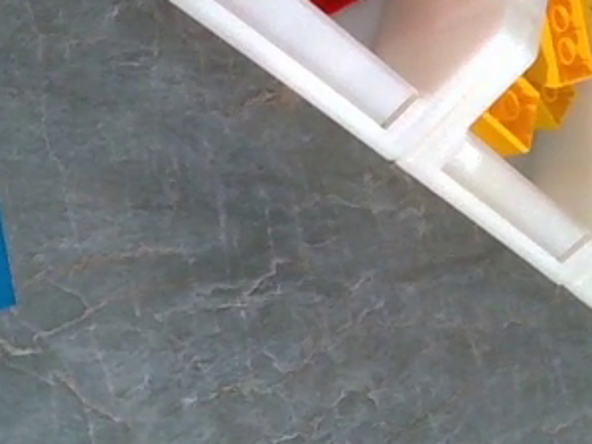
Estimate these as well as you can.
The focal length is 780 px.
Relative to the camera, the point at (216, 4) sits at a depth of 10.2 in.
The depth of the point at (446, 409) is 13.8 in.
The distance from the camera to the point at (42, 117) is 9.9 in.
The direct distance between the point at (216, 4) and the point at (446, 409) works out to 8.0 in.
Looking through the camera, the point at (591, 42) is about 16.6 in away.
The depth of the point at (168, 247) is 10.8 in.
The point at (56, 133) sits 10.0 in from the camera.
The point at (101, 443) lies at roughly 9.8 in from the camera.
